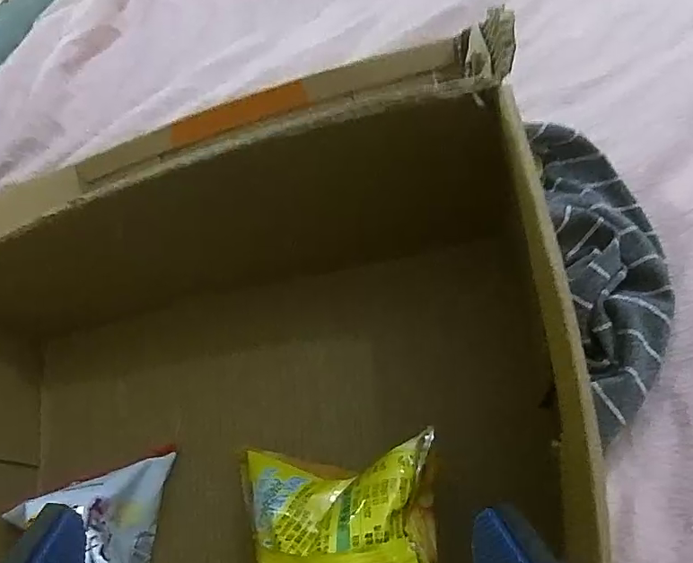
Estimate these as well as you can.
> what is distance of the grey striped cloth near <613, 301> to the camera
22.2cm
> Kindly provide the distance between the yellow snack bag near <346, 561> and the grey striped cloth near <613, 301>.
15.5cm
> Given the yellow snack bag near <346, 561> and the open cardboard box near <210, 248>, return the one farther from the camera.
The open cardboard box
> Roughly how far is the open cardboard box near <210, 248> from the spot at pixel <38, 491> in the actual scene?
17.8cm
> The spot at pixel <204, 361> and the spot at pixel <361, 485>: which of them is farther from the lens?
The spot at pixel <204, 361>
